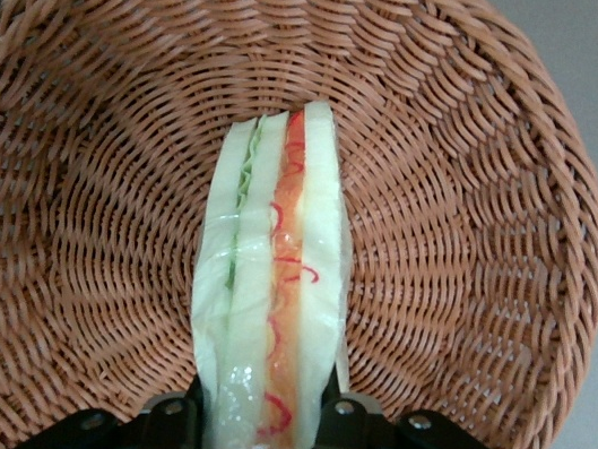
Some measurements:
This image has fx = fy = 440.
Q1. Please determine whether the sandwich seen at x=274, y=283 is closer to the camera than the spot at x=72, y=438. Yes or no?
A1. no

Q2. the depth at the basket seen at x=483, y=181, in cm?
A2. 20.4 cm

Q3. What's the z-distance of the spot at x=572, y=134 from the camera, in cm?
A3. 16.9 cm

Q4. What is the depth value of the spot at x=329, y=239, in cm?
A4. 15.3 cm

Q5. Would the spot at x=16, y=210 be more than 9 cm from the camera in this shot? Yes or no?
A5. yes

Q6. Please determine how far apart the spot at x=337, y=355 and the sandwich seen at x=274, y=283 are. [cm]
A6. 3.1 cm

